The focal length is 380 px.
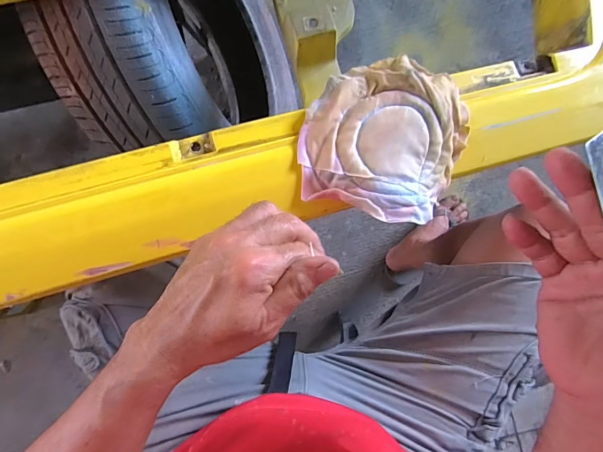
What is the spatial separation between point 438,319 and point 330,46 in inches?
13.62

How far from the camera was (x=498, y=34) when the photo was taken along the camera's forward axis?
108.0 cm

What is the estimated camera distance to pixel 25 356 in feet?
3.11

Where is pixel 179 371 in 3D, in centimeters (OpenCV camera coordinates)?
(-8.1, 9.6, 25.1)

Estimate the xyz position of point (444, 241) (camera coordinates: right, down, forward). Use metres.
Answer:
(0.257, 0.027, 0.681)

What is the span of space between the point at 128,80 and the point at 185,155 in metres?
0.12

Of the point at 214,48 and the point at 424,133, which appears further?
the point at 214,48

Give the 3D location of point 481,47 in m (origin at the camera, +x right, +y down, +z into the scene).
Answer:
(0.509, -0.502, 1.067)

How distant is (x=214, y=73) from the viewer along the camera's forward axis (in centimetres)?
101.1

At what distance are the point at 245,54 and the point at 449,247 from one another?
2.473ft

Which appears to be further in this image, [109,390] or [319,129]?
[319,129]

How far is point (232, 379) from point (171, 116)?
0.31m

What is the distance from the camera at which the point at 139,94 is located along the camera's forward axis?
420mm

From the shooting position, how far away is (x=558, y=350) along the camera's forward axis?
249 mm

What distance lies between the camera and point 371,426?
369 mm

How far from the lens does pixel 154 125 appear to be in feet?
1.44

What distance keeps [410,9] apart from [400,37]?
0.320ft

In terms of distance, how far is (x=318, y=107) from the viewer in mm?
369

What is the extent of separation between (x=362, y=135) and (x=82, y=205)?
0.27 metres

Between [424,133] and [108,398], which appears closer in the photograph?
[108,398]

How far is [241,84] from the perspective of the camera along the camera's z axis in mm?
1070

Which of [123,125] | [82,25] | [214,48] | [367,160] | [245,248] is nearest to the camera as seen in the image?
[245,248]

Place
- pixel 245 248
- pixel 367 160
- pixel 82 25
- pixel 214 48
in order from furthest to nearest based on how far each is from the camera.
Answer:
pixel 214 48, pixel 82 25, pixel 367 160, pixel 245 248
